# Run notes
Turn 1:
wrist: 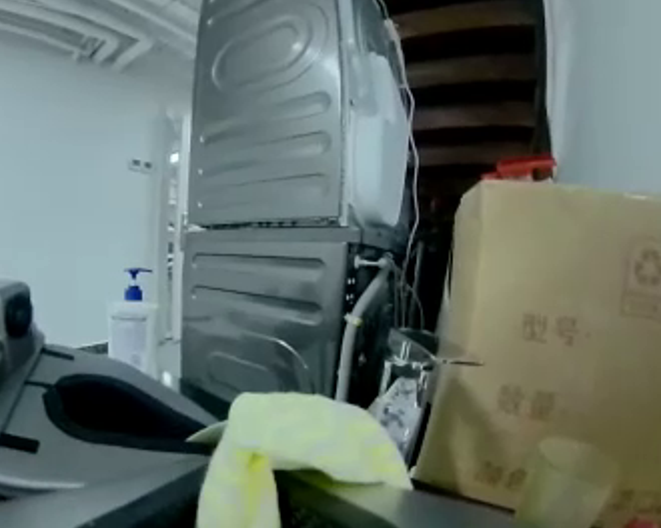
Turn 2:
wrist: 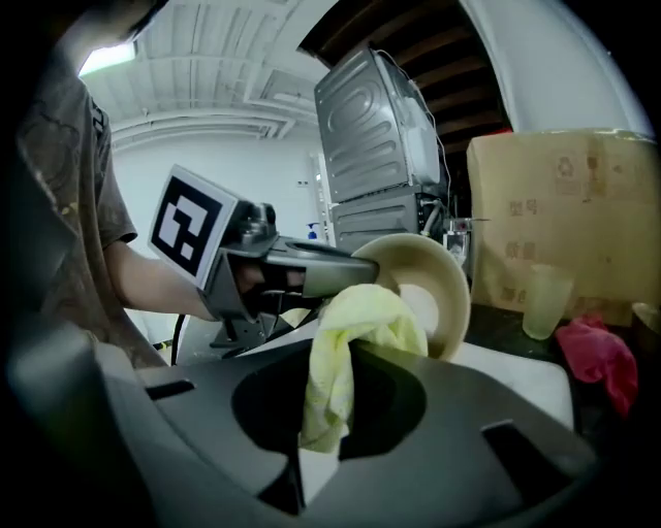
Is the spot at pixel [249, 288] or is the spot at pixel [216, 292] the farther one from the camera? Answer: spot at pixel [249, 288]
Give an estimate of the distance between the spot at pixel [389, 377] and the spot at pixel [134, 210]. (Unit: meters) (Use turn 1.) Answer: 2.390
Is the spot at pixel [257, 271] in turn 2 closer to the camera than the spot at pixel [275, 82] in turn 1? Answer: yes
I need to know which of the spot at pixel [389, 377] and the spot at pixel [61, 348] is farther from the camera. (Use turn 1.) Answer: spot at pixel [389, 377]
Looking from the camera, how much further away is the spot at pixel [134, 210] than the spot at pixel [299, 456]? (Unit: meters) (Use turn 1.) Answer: 1.942
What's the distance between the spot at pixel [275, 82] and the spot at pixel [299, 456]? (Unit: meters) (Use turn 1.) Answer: 0.779
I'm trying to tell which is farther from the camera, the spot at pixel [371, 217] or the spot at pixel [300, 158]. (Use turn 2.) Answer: spot at pixel [300, 158]
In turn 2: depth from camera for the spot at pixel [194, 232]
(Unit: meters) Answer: 0.076
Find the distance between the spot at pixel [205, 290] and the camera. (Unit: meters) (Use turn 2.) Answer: 0.085
